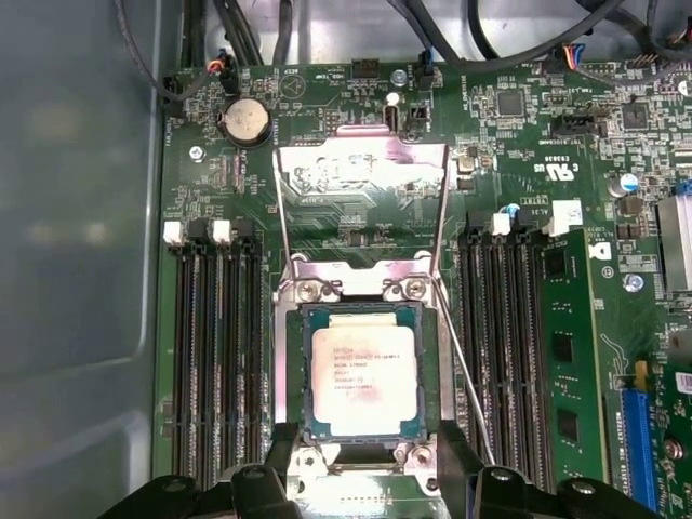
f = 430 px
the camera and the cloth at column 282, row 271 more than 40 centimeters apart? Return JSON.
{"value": null}
